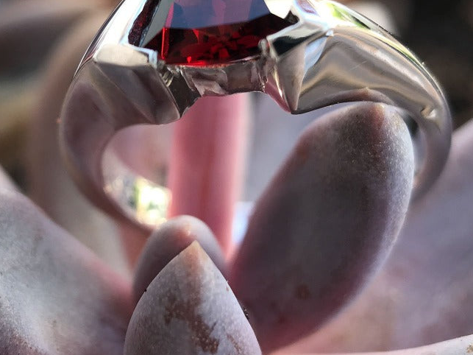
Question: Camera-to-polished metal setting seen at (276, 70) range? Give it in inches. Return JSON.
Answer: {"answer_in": 2.5}

